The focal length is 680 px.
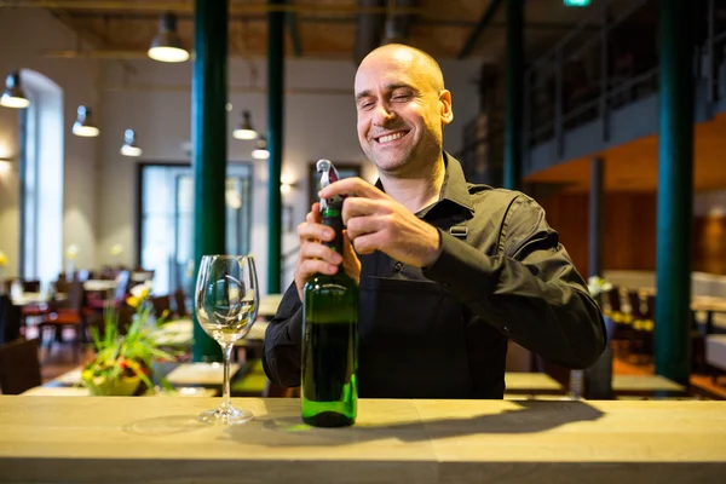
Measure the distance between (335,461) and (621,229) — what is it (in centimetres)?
1614

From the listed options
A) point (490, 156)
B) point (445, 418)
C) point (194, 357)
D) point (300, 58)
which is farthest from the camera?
point (300, 58)

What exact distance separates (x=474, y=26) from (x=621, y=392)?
944 centimetres

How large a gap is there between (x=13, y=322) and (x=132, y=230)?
834cm

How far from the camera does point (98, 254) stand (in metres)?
14.3

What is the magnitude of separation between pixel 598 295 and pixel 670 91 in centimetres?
295

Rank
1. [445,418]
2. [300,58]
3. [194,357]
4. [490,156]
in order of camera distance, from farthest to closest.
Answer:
[300,58] → [490,156] → [194,357] → [445,418]

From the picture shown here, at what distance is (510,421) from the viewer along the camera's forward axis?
992 millimetres

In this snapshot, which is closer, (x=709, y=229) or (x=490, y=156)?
(x=490, y=156)

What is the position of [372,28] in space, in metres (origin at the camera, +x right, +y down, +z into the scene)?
(0.14, -3.23, 10.33)

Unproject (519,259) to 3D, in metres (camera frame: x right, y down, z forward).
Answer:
(0.30, 0.03, 1.28)

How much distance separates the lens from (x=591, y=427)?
0.96 metres

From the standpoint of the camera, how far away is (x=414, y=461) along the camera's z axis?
2.59 ft

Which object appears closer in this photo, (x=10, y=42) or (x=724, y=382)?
(x=724, y=382)

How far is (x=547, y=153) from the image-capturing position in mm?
10344

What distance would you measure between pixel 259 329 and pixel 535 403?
11.6ft

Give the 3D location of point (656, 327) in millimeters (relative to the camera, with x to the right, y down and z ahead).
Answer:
(2192, 637, 5094)

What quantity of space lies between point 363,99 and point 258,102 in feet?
44.9

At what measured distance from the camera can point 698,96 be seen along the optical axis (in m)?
5.88

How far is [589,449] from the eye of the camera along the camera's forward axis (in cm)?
85

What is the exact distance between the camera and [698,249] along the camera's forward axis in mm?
15727

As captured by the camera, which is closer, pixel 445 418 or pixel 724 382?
pixel 445 418

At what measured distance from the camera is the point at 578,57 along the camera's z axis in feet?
36.7
